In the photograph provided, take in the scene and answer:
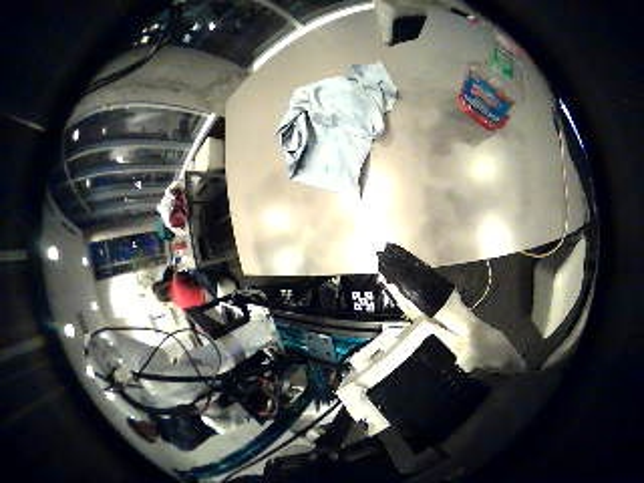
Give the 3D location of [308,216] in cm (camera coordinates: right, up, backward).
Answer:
(-3.7, 5.8, -39.7)

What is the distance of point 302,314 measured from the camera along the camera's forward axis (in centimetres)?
37.3

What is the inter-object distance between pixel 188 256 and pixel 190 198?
0.57 meters

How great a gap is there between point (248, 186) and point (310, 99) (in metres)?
0.38

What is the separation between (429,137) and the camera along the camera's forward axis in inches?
8.84

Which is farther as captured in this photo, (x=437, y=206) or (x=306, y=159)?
(x=306, y=159)

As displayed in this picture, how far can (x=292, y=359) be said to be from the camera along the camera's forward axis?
1.345 ft

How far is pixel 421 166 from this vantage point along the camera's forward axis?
0.24 meters

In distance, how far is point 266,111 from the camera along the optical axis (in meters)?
0.43

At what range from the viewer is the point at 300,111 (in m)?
0.30

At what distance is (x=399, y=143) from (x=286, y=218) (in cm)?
34.6

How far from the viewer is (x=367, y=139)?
11.28 inches

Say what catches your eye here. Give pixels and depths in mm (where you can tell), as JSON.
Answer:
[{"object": "bottle", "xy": [488, 91]}, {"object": "cloth", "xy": [339, 121], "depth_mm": 296}]

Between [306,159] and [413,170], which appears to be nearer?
[413,170]

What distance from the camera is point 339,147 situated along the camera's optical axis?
1.032ft

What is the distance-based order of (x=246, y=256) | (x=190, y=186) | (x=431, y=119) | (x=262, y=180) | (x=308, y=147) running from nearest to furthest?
(x=431, y=119) < (x=308, y=147) < (x=262, y=180) < (x=246, y=256) < (x=190, y=186)

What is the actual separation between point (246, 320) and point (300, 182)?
2.239 ft

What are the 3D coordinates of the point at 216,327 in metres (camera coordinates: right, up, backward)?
(-0.528, -0.440, -0.582)
